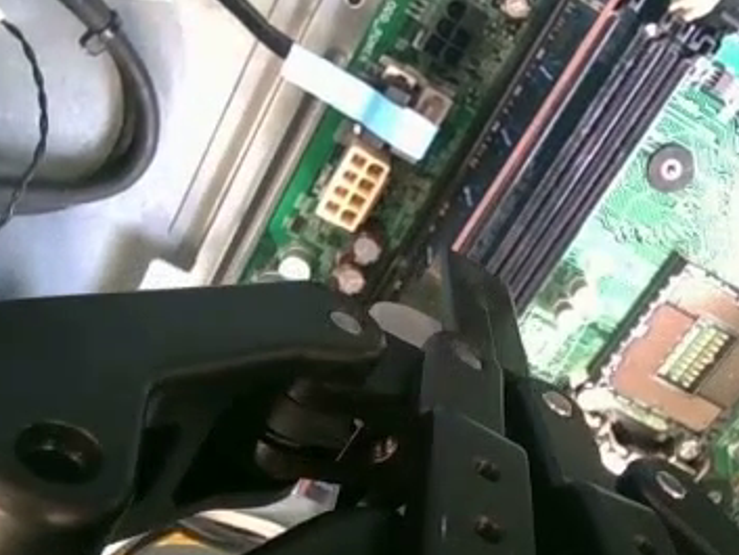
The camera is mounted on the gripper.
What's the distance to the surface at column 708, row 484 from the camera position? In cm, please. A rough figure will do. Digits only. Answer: 24
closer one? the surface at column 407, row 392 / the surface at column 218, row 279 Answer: surface at column 407, row 392
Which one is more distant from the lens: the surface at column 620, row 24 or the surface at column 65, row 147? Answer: surface at column 65, row 147
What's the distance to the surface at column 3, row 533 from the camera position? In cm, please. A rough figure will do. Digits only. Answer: 6
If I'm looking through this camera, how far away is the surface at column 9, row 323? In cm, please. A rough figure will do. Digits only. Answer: 8
